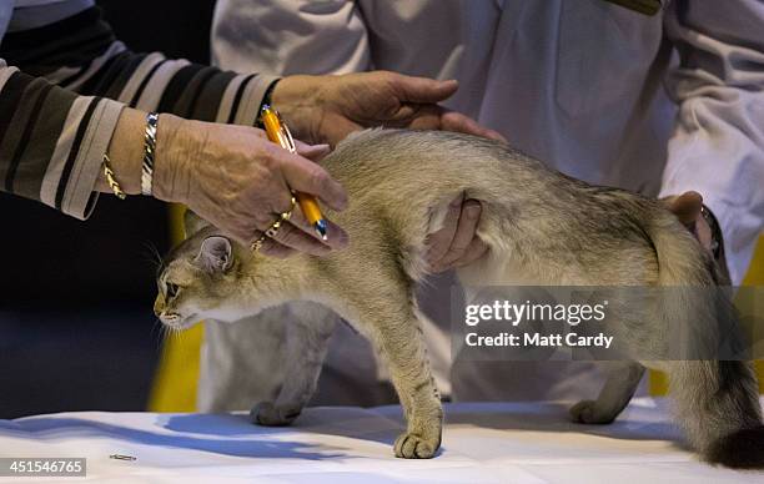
(1) How long is the yellow pen from one end to the other? Tell me briefly.
Solution: I'd put the yellow pen at 0.13 m.
(2) Between the yellow pen seen at (288, 145) and the gold bracelet seen at (112, 179), what's the distance? Tell me briefly.
Solution: It comes to 0.16 m.
(3) camera to the yellow pen distance pls
Tell me briefly.
Solution: 1.56 m from the camera.
